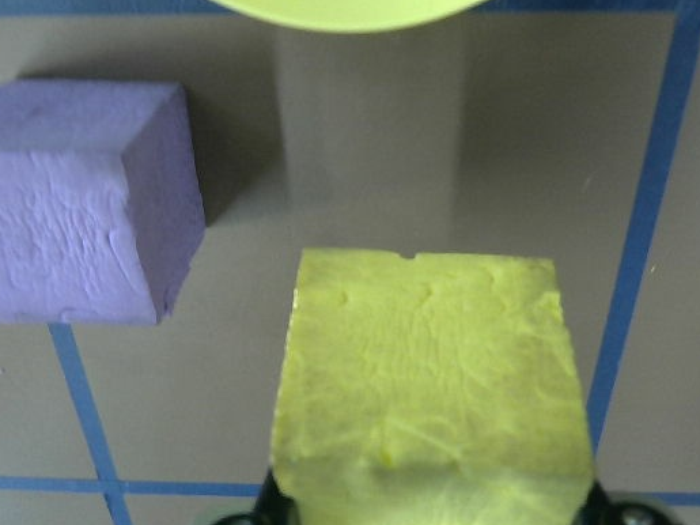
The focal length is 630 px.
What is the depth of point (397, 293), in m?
0.149
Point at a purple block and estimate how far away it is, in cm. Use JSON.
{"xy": [68, 206], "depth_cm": 17.3}
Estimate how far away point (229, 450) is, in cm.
30.9
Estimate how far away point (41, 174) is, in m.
0.169
